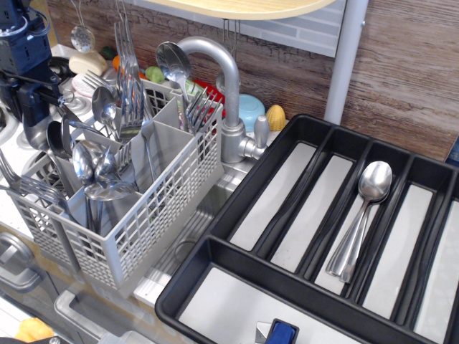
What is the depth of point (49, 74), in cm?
42.2
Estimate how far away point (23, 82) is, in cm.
43.8
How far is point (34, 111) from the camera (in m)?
0.444
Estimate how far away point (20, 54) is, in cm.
41.0
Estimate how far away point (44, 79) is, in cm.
41.5
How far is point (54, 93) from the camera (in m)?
0.426
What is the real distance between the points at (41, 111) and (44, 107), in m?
0.005
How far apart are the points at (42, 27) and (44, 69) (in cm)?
3.9
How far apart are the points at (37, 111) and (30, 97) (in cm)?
3.2
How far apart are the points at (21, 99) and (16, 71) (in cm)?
3.2
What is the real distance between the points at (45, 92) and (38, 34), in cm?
5.4
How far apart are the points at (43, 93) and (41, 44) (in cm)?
4.8
